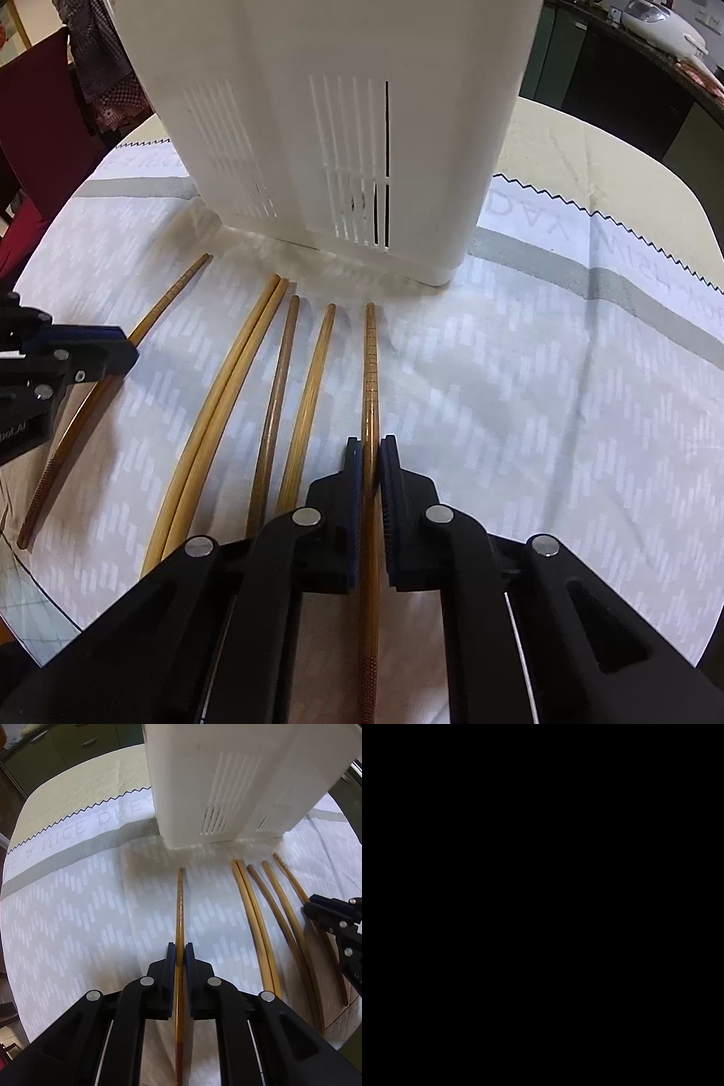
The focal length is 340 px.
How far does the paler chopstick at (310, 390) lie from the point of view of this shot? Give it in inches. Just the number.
5.4
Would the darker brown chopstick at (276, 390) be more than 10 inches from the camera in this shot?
No.
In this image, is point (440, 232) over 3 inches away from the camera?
Yes.
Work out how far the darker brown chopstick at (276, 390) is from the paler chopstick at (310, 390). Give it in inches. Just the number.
0.6
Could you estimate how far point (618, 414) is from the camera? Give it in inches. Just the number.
4.9
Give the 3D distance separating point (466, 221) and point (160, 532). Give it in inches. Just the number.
6.9
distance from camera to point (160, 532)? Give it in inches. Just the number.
4.6
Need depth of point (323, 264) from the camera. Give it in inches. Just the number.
6.3
